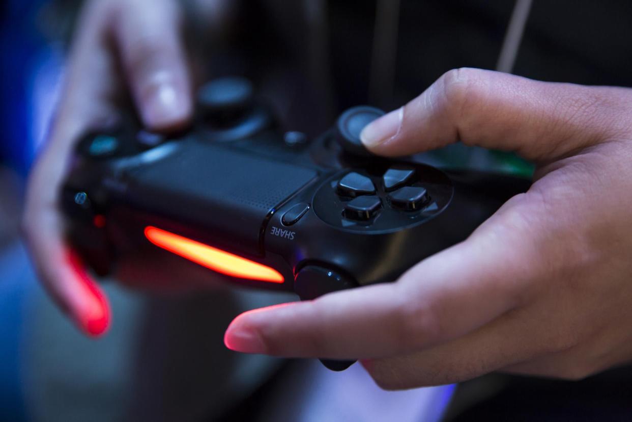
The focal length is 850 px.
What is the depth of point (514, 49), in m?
0.275
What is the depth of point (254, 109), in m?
0.289
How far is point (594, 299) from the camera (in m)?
0.200
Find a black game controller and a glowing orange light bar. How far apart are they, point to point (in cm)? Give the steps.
Black game controller: at (267, 201), depth ≈ 22.6 cm
Glowing orange light bar: at (211, 256), depth ≈ 23.9 cm
Gap across the image ≈ 2.2 cm
Depth gap = 23.9 - 22.6 = 1.3 cm
Distance = √(gap across the image² + depth gap²) = √(2.2² + 1.3²) = 2.6 cm
